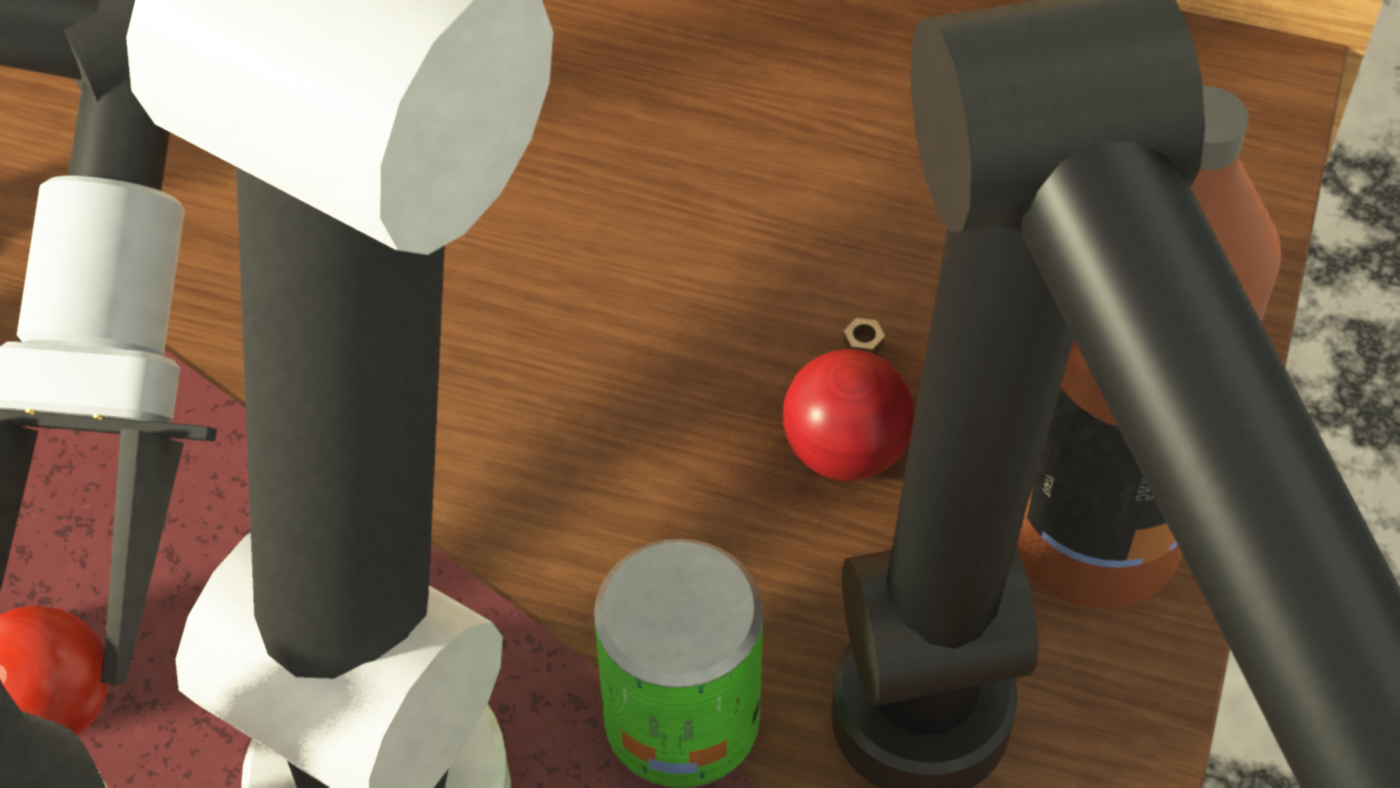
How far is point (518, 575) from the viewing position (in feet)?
3.546

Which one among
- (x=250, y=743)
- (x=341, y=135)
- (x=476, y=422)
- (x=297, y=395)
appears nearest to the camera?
(x=341, y=135)

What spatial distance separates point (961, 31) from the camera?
2.054 feet

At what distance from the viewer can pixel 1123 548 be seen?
102.0 centimetres

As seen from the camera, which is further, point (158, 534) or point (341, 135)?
point (158, 534)

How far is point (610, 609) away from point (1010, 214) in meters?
0.361

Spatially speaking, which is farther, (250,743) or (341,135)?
(250,743)

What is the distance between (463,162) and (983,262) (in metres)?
0.169

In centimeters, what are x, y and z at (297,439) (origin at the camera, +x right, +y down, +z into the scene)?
(-14.3, 1.6, 76.3)

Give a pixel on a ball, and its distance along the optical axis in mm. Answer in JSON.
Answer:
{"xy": [848, 415], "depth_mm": 1062}

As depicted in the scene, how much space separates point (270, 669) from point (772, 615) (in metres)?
0.293

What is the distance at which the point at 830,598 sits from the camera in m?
1.072

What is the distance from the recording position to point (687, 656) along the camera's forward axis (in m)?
0.927

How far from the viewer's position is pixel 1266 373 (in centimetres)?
61.3

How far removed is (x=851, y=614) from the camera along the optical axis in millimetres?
961

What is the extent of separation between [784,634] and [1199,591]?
0.209m

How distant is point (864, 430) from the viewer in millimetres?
1063

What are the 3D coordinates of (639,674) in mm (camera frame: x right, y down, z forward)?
(-26, 121, 925)
